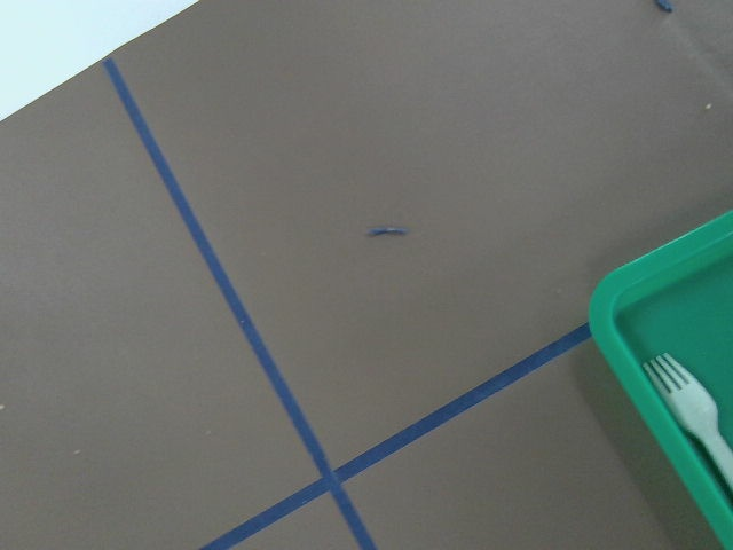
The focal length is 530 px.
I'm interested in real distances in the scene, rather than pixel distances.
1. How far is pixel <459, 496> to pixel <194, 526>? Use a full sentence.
Measured in 3D, the distance from pixel <459, 496> to pixel <194, 526> is 0.191 m.
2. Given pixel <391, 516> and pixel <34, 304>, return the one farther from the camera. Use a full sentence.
In terms of distance to the camera, between pixel <391, 516> and pixel <34, 304> the larger belongs to pixel <34, 304>.
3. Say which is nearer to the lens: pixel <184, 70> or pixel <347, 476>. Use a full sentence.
When pixel <184, 70> and pixel <347, 476> are compared by distance to the camera, the closer is pixel <347, 476>.
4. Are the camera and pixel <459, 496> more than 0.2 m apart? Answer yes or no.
Yes.
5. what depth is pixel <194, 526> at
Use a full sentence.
Pixel <194, 526> lies at roughly 0.382 m from the camera.
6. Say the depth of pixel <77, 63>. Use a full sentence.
Along the camera's viewing axis, pixel <77, 63> is 0.469 m out.
